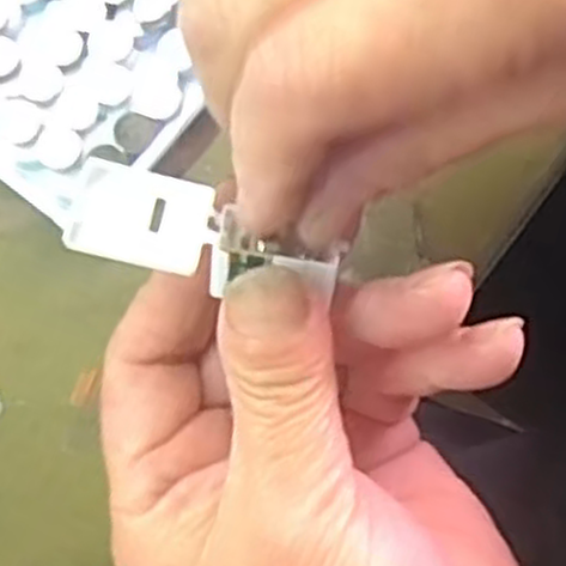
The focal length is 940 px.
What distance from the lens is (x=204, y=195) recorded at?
194 millimetres

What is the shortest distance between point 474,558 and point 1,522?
120 millimetres

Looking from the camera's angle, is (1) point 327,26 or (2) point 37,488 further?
(2) point 37,488

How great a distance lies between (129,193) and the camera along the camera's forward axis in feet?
0.63

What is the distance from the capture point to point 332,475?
0.601 ft

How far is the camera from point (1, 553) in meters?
0.25

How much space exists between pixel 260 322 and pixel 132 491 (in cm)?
4.8

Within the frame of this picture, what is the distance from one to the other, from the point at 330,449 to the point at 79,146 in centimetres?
11.7

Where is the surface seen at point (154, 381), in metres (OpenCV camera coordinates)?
(-0.027, 0.021, 0.203)

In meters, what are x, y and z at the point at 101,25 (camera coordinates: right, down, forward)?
(-0.051, -0.072, 0.257)

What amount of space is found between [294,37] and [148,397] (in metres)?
0.09

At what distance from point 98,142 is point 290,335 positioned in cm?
9.8

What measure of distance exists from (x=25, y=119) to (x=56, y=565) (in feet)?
0.39

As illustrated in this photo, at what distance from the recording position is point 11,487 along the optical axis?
0.816 feet

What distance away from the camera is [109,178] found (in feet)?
0.63

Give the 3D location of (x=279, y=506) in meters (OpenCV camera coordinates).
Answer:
(-0.001, 0.042, 0.180)

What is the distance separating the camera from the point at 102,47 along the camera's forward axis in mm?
256

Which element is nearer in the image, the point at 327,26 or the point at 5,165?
the point at 327,26

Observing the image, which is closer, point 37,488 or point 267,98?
point 267,98

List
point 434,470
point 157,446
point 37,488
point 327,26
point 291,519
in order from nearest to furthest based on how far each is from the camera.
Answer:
1. point 327,26
2. point 291,519
3. point 157,446
4. point 434,470
5. point 37,488

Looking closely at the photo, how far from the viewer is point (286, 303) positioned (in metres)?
0.18

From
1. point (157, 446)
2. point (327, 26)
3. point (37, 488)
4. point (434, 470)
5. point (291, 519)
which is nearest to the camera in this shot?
point (327, 26)

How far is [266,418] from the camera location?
0.598ft
